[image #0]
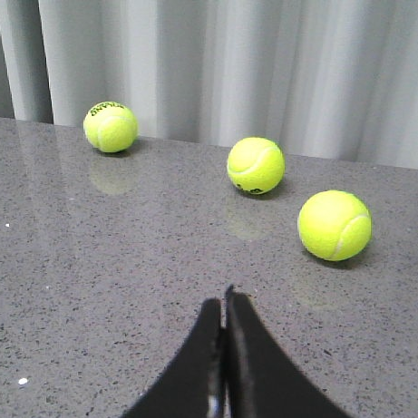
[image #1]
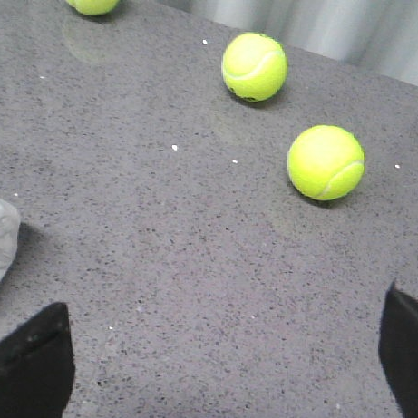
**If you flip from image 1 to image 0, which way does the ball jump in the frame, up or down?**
Down.

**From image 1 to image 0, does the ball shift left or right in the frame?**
Right.

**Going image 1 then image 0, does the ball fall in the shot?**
Yes.

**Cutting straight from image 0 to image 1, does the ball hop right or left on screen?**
Left.

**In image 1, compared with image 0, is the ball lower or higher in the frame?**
Higher.

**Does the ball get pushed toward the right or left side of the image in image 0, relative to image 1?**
Right.

